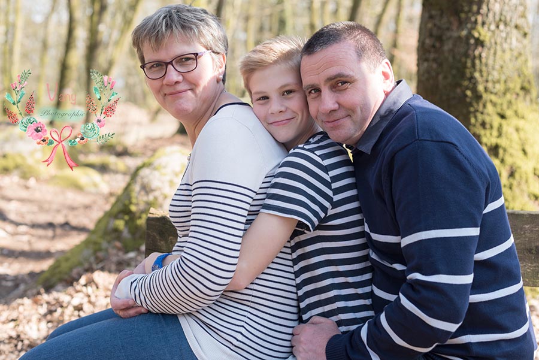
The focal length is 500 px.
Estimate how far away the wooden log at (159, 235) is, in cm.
288.7
